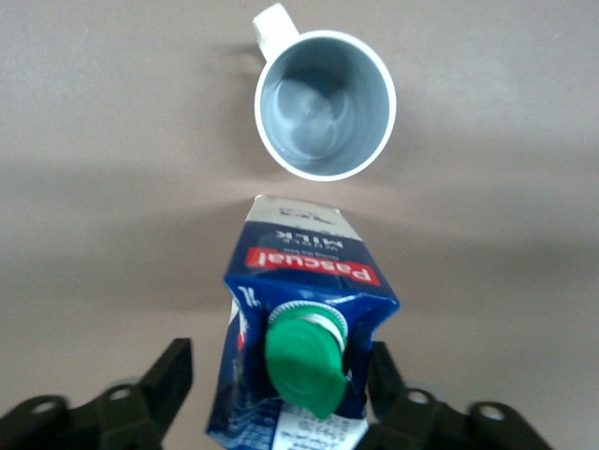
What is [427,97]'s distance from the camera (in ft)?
0.983

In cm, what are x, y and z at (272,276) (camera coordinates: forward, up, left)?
(13.7, -1.8, 1.1)

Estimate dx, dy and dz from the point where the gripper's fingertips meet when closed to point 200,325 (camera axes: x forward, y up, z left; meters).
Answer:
(0.179, -0.029, 0.086)

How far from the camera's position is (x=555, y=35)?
0.293 metres

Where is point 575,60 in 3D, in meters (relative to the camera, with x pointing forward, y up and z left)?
(0.299, 0.140, -0.227)

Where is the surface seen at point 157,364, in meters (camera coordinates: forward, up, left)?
(0.130, -0.049, 0.052)

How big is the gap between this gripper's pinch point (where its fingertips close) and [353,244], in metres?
0.079

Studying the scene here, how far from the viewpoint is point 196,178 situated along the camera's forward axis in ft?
1.003

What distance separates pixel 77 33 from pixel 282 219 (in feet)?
0.715

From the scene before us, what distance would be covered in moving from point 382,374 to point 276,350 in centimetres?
3.8

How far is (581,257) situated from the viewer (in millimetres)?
348

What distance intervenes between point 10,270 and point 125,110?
178mm

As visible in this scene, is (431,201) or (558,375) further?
(558,375)

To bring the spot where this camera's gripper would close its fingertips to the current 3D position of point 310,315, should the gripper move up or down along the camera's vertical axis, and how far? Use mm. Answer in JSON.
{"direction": "up", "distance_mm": 31}

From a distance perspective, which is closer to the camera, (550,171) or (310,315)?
(310,315)

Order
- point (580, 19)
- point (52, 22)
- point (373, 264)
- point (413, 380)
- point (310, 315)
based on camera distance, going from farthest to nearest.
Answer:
point (413, 380) > point (580, 19) > point (52, 22) > point (373, 264) > point (310, 315)

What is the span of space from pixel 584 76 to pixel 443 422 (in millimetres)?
335

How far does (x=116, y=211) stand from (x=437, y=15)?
308 mm

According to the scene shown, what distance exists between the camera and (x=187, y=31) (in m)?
0.276

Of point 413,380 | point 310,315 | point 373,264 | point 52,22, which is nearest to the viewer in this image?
point 310,315

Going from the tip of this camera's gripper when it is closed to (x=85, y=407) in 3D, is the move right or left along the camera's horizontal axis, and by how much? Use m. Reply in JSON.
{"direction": "left", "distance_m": 0.057}

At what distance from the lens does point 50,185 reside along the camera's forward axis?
300 mm

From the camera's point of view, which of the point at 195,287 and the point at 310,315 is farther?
the point at 195,287

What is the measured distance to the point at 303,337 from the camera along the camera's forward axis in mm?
126

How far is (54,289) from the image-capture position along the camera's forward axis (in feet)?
1.065

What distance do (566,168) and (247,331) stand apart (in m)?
0.333

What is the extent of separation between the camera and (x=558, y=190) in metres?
0.329
